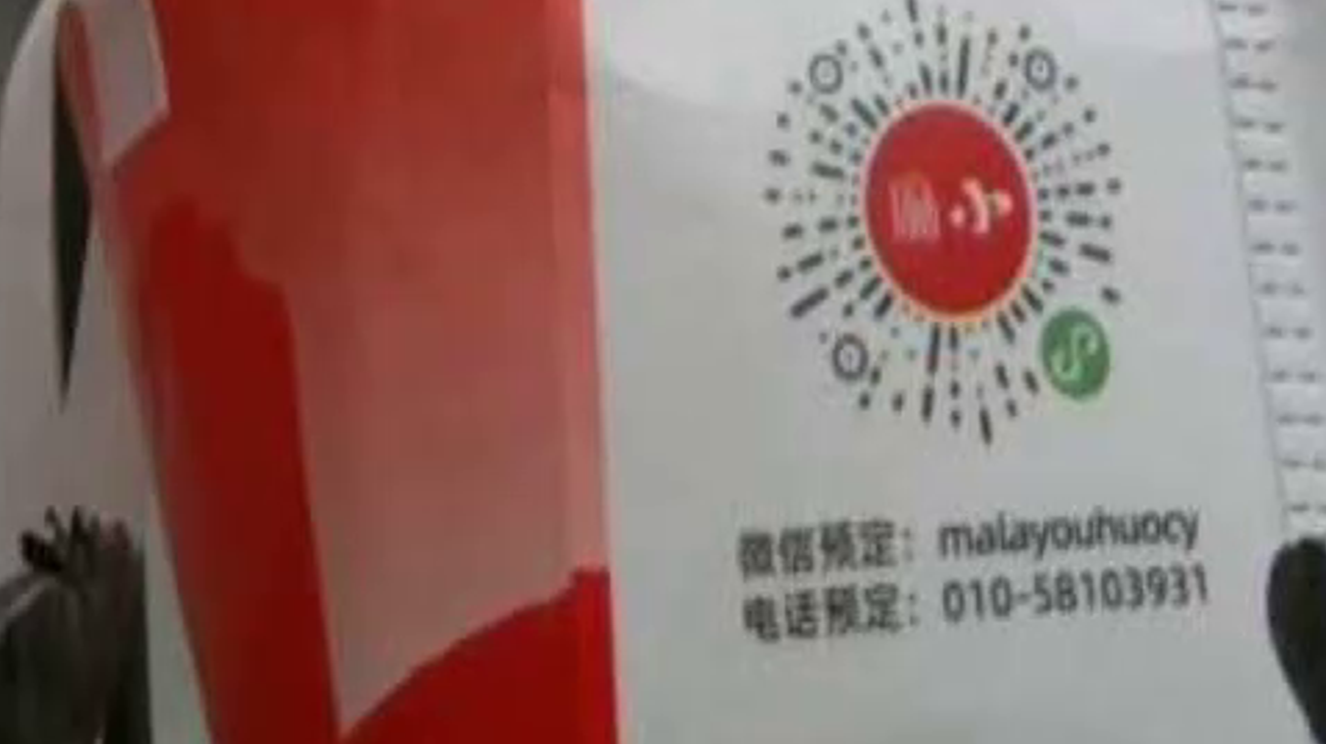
How wide does the hand have to open to take the round red logo @ <952, 215>?
2.2 centimeters
